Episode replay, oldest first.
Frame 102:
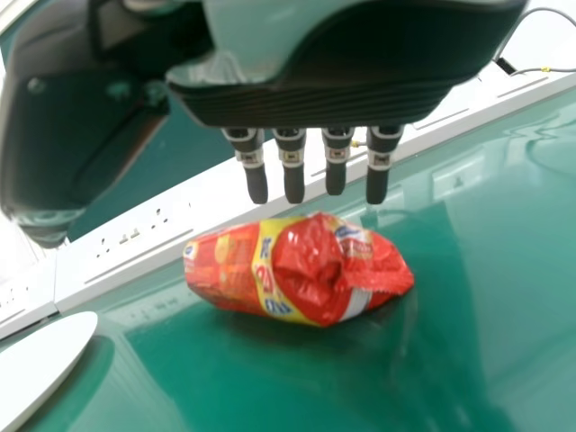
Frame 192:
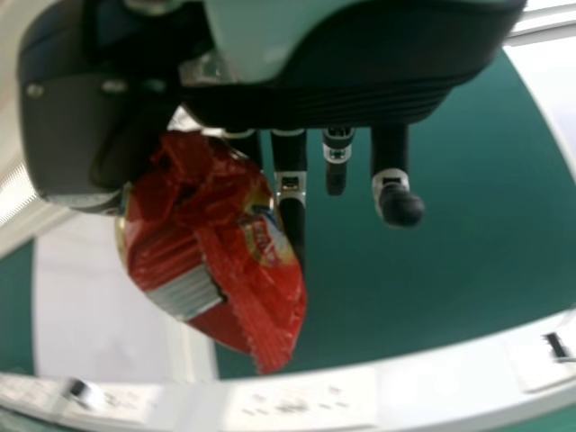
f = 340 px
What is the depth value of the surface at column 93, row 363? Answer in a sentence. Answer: The surface at column 93, row 363 lies at roughly 581 mm from the camera.
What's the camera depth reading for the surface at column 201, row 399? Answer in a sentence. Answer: The range from the camera to the surface at column 201, row 399 is 456 mm.
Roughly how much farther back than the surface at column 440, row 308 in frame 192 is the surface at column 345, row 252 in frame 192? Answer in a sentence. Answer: The extra depth of the surface at column 345, row 252 in frame 192 over the surface at column 440, row 308 in frame 192 is 79 mm.
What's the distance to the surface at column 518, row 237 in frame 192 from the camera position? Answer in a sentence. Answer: From the lens, the surface at column 518, row 237 in frame 192 is about 403 mm away.
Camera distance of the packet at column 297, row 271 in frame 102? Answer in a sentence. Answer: Along the camera's viewing axis, the packet at column 297, row 271 in frame 102 is 126 mm out.
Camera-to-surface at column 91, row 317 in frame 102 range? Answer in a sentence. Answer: In camera coordinates, the surface at column 91, row 317 in frame 102 has a depth of 282 mm.
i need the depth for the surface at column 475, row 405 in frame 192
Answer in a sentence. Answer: Looking through the camera, the surface at column 475, row 405 in frame 192 is about 302 mm away.
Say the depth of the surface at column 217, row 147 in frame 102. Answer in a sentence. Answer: Measured from the camera, the surface at column 217, row 147 in frame 102 is 499 mm away.
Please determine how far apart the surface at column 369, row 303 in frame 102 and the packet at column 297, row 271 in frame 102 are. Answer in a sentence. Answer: The surface at column 369, row 303 in frame 102 and the packet at column 297, row 271 in frame 102 are 39 mm apart.
